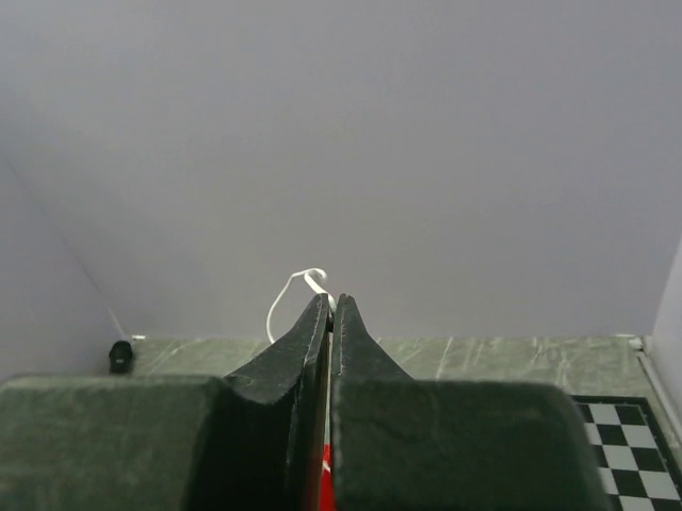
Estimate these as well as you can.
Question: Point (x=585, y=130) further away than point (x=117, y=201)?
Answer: no

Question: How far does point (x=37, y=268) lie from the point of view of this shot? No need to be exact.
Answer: 87 centimeters

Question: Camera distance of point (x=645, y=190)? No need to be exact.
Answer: 64 centimeters

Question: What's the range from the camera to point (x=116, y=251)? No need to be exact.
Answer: 92 centimeters

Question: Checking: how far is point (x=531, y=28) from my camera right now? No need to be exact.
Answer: 54 centimeters

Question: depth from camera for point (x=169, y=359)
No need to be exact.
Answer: 98 centimeters

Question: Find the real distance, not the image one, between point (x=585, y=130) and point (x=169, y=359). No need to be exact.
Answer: 95 centimeters

